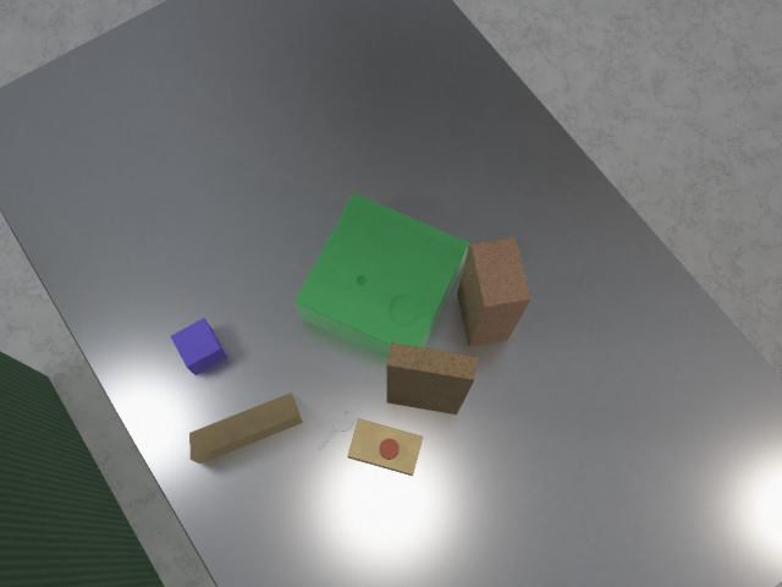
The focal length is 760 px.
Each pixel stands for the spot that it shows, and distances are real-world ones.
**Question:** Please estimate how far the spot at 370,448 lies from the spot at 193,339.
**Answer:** 9.4 inches

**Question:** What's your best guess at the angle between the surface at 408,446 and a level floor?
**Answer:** 0 degrees

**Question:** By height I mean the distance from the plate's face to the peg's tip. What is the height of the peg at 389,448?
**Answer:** 0.4 inches

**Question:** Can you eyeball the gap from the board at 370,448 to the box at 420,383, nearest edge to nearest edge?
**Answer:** 1.1 inches

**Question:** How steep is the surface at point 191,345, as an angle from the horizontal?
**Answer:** 0 degrees

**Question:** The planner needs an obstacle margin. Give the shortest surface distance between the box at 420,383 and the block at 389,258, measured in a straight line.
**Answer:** 0.8 inches

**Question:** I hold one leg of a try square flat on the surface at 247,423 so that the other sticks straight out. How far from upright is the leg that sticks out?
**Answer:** 50 degrees

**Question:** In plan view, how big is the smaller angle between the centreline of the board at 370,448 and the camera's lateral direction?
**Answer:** 16 degrees

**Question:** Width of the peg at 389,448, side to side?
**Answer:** 0.9 inches

